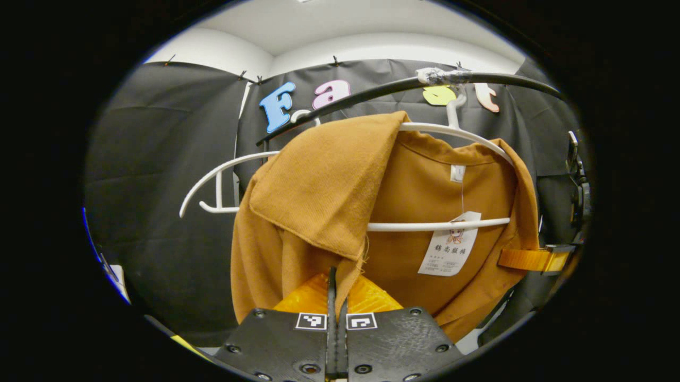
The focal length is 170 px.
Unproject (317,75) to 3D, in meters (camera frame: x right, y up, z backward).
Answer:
(-0.142, 0.744, -0.713)

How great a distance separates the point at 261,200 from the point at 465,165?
0.172m

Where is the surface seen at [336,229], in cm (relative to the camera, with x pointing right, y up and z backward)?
(-0.4, -2.1, -8.8)

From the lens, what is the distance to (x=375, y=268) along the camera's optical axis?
0.478 feet

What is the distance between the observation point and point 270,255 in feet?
0.373

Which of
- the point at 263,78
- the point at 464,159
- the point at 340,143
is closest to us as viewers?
the point at 340,143

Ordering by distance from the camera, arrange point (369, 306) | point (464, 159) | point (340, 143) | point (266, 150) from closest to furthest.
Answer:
point (369, 306) < point (340, 143) < point (464, 159) < point (266, 150)

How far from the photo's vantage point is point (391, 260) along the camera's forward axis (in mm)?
147

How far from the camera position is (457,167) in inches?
5.22

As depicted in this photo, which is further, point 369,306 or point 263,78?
point 263,78

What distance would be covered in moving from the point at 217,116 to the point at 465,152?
1.041 meters

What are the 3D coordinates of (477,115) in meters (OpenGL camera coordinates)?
(0.608, 0.411, -0.514)

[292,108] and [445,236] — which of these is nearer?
[445,236]

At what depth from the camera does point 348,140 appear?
0.102m

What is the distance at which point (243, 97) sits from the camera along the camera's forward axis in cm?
76.8

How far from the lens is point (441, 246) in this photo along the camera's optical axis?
0.144 meters

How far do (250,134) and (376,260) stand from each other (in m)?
0.956

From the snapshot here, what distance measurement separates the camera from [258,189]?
9.5 cm

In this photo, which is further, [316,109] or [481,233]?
[316,109]

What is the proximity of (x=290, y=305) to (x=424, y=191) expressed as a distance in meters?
0.139

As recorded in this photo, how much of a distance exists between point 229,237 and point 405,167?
36.62 inches

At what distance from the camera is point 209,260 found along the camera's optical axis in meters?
0.604

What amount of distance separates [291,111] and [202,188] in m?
0.627
